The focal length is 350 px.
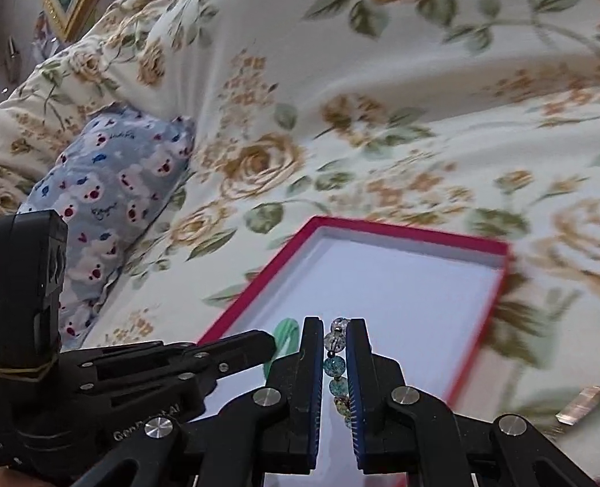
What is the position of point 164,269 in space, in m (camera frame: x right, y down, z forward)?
(-0.230, 0.045, 0.564)

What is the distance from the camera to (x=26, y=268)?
0.104m

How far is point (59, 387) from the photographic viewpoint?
11.9 centimetres

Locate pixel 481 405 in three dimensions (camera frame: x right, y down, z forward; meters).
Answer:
(0.112, 0.103, 0.184)

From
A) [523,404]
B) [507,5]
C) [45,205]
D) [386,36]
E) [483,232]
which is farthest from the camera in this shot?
[45,205]

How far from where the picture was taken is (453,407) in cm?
19.2

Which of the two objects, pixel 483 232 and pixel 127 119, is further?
pixel 127 119

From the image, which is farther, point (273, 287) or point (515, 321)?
point (273, 287)

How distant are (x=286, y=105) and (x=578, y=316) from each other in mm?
504

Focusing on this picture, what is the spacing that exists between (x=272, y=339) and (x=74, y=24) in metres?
1.694

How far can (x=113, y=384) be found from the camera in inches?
5.15

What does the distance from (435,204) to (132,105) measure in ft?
2.579

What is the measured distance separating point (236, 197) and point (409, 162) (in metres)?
0.312

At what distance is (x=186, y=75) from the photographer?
67.1cm

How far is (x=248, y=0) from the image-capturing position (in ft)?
1.603

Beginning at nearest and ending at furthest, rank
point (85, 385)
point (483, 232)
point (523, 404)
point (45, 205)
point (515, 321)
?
point (85, 385)
point (523, 404)
point (515, 321)
point (483, 232)
point (45, 205)

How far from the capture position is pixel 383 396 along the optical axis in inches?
3.00

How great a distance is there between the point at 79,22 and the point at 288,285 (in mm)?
1579

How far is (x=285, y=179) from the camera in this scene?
21.65 inches

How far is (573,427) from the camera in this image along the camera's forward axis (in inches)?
5.34

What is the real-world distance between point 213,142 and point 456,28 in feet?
1.613

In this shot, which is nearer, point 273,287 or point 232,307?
point 232,307

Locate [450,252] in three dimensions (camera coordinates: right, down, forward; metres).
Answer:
(0.128, 0.008, 0.282)
